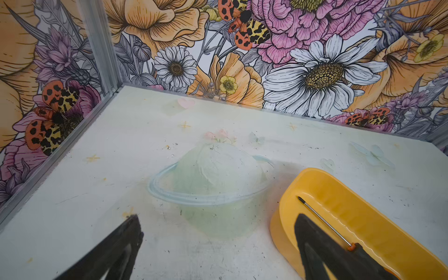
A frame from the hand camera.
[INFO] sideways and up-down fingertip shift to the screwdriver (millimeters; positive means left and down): -238, 197
